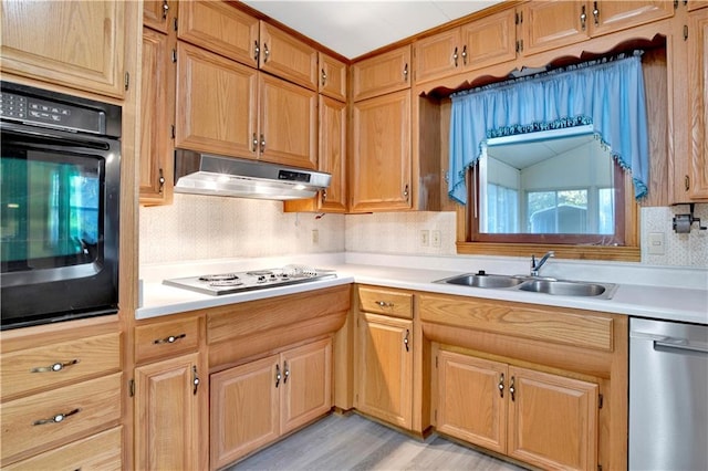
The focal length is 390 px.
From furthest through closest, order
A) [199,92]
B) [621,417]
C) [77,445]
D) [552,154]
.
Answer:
1. [552,154]
2. [199,92]
3. [621,417]
4. [77,445]

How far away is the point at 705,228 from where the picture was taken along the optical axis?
1876 mm

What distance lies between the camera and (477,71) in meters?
2.27

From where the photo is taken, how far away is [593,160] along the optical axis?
2.24m

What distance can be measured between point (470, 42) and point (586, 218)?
1.22m

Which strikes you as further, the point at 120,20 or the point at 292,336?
the point at 292,336

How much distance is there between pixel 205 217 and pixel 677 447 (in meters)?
2.43

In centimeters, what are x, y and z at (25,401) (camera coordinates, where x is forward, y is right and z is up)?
(121, -101, -51)

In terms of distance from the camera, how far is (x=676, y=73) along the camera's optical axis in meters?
1.71

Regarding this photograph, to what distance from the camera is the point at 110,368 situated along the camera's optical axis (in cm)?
139

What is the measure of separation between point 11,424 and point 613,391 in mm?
2137

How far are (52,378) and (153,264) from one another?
897 millimetres

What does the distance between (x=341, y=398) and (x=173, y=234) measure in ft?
4.56

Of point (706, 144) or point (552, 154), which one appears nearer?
point (706, 144)

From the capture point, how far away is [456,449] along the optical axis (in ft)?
6.90

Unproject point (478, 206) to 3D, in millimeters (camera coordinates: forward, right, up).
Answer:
(2650, 841, 198)

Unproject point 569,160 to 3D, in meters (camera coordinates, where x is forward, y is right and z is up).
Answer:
(2.32, 1.27, 0.44)

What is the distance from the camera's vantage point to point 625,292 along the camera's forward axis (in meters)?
1.81

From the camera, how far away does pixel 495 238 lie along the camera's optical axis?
257cm

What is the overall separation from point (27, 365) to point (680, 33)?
9.17ft

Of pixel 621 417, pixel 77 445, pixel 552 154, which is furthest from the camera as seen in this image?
pixel 552 154

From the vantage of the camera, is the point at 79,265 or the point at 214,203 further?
the point at 214,203

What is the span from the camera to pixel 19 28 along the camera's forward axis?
1.20 metres
